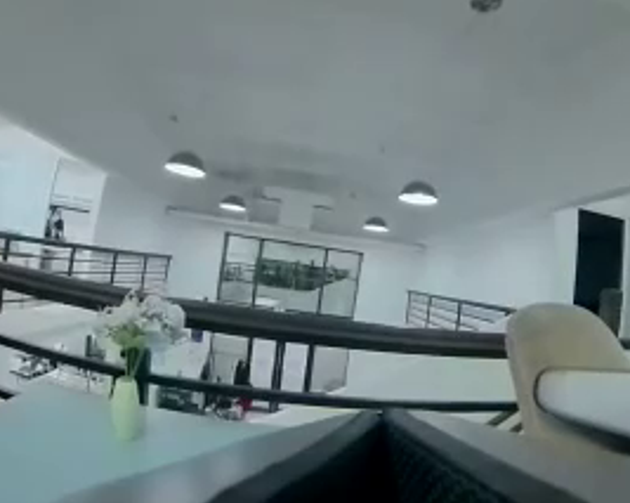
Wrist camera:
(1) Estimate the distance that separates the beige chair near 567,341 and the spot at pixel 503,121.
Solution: 4.38 m
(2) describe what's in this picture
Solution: A tilted view from an upper level of a bright white interior, with a vase of white flowers on a table, a beige chair at right, dark railings, hanging dome lamps and a lower floor beyond.
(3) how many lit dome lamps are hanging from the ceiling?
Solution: Four dome lamps.
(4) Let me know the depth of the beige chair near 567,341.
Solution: 0.19 m
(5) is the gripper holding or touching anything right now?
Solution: No, it doesn't appear to be holding or touching anything.
